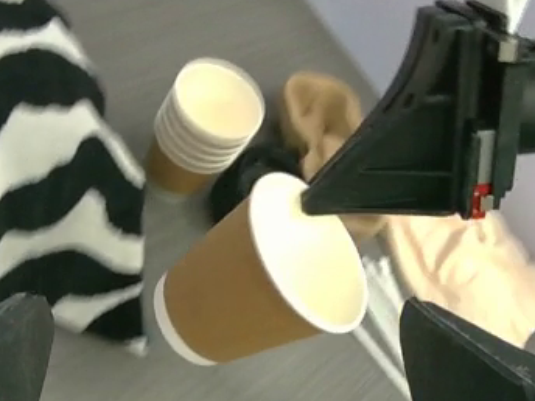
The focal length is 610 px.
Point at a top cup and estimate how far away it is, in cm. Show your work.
Location: (216, 103)
Endpoints: (174, 82), (260, 125)
Span in pixels = sqrt((260 - 174)^2 + (125 - 82)^2) = 96 px
Physical span: about 8.8 cm
Depth = focal length * physical span / span in pixels = 610 * 8.8 / 96 = 55.9 cm
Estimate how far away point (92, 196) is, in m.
0.510
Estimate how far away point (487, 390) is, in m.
0.099
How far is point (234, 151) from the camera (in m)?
0.574
